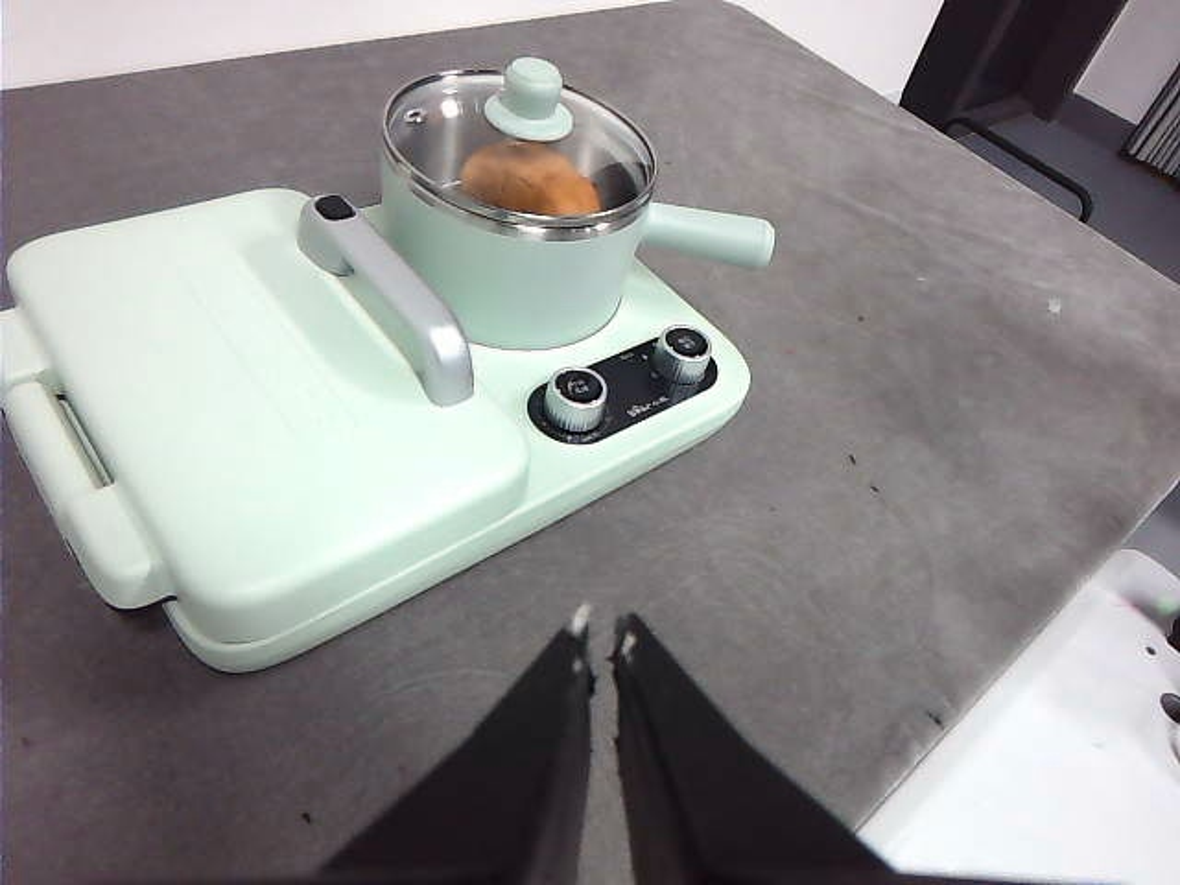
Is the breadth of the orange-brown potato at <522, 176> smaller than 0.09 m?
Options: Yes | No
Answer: Yes
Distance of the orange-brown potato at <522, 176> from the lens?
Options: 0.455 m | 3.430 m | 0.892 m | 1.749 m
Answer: 0.455 m
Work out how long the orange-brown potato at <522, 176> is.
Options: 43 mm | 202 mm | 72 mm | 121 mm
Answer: 72 mm
